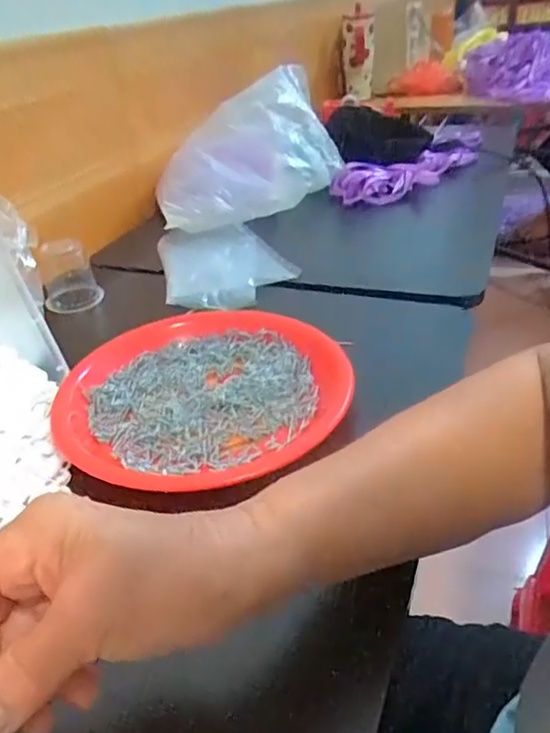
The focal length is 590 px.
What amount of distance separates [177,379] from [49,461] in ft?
0.407

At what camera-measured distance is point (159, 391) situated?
0.485 metres

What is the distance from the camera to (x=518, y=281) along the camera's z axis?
2.202 m

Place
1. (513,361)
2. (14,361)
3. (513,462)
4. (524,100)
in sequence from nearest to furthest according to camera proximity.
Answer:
(513,462) < (513,361) < (14,361) < (524,100)

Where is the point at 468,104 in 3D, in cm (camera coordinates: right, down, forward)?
(54.6, -74.2, 165.9)

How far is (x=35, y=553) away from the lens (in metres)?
0.210

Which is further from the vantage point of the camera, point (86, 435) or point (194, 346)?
point (194, 346)

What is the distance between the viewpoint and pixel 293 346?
52.3 centimetres

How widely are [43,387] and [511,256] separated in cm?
204.0

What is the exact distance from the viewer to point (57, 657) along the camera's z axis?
20.5 centimetres

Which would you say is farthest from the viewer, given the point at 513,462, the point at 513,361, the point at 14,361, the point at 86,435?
the point at 14,361

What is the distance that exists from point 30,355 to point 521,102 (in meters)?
1.523

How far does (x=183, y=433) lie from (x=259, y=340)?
5.21 inches

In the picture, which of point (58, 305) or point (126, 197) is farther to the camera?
point (126, 197)

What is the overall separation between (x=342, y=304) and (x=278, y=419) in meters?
0.217

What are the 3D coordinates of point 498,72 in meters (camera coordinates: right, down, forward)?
(0.642, -0.845, 1.683)

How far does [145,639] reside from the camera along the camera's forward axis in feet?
0.691

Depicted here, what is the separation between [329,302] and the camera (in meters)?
0.631

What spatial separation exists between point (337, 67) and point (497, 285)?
1.097 metres

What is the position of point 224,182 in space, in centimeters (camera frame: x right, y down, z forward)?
(-6.7, -24.2, 77.2)

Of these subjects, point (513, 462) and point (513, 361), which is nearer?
point (513, 462)

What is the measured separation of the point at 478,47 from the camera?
5.778 ft

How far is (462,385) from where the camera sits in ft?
1.149
